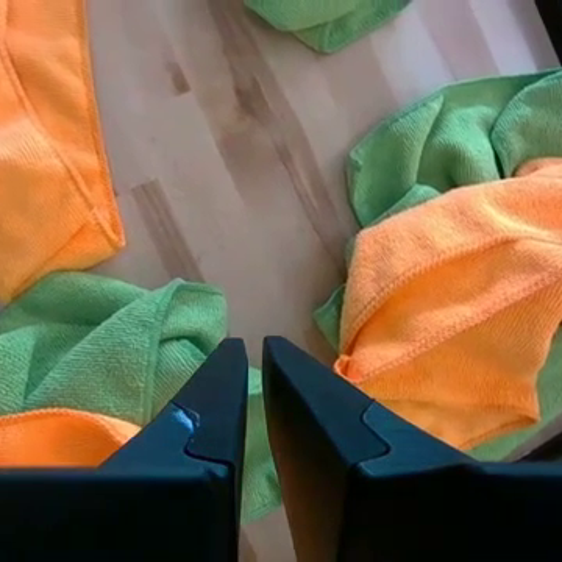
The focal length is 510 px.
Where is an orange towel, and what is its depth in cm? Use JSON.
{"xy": [511, 258], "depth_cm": 27.3}
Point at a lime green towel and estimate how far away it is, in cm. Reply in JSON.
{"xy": [328, 24], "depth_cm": 32.6}
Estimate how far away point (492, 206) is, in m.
0.293
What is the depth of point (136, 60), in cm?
31.9
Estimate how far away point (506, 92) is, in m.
0.358
